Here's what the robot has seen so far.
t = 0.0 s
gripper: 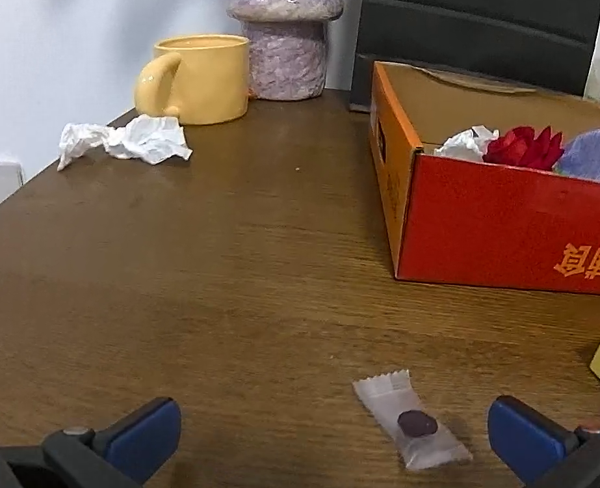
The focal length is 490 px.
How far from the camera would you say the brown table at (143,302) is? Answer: Roughly 226mm
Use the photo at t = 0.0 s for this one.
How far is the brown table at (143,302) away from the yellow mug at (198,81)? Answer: Roughly 266mm
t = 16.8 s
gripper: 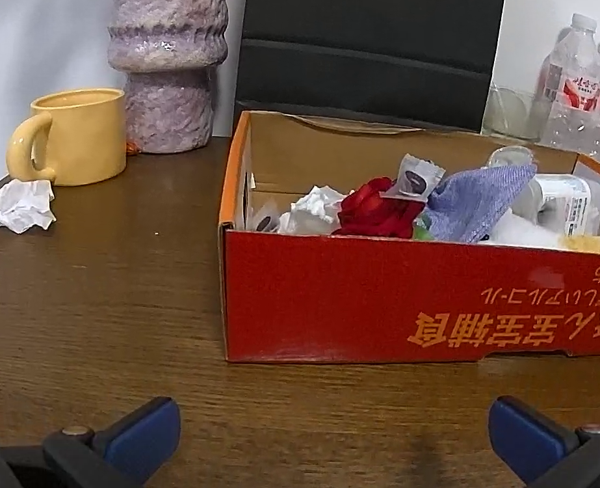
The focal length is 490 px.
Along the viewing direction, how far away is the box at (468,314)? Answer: Roughly 217mm
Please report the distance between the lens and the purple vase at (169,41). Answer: Roughly 441mm
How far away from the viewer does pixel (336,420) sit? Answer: Roughly 197mm
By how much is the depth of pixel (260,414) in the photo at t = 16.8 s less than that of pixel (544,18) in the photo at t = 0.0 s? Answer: 221mm
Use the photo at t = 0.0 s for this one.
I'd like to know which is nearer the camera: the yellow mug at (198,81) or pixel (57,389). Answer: Pixel (57,389)
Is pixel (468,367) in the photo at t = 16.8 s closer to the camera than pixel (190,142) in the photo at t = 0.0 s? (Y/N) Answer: Y
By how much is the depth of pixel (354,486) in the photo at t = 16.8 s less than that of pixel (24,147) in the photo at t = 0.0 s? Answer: 577mm
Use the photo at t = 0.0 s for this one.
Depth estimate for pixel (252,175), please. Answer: Roughly 352mm
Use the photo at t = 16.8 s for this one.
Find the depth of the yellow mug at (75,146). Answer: Roughly 399mm
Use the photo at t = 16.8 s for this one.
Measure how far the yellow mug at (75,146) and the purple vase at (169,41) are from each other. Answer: Roughly 140mm
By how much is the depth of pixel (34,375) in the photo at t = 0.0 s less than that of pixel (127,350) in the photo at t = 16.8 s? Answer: 48mm
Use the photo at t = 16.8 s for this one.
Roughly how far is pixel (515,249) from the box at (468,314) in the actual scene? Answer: Roughly 39mm
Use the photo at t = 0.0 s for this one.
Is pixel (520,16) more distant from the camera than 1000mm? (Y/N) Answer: N
